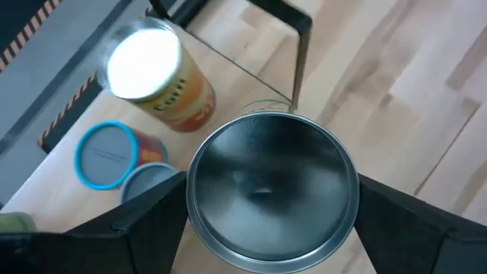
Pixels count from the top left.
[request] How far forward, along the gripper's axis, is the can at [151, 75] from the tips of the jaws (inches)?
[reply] Roughly 3.5 in
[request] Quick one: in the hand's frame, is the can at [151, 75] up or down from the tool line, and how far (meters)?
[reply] Up by 0.038 m
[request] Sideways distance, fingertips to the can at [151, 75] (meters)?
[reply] Left by 0.080 m
